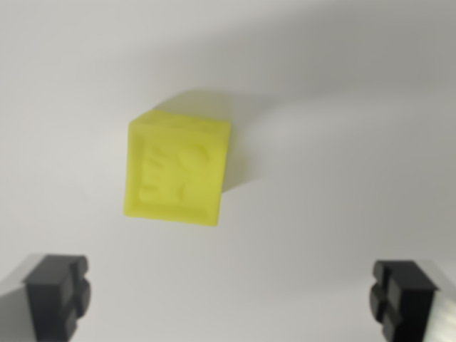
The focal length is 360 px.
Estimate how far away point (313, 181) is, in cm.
25.8
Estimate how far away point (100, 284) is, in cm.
28.4
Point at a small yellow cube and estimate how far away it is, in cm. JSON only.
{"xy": [176, 151], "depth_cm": 20.4}
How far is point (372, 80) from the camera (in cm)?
23.8
